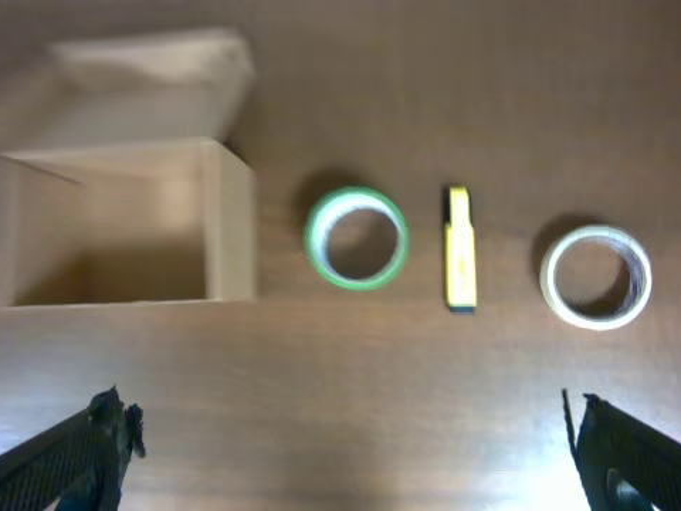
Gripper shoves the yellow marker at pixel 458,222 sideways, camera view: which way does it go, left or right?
right
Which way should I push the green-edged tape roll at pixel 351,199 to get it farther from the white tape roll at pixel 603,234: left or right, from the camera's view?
left
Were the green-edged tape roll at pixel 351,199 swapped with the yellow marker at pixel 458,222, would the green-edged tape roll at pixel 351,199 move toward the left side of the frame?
no
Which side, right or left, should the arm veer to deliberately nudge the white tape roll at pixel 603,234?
right
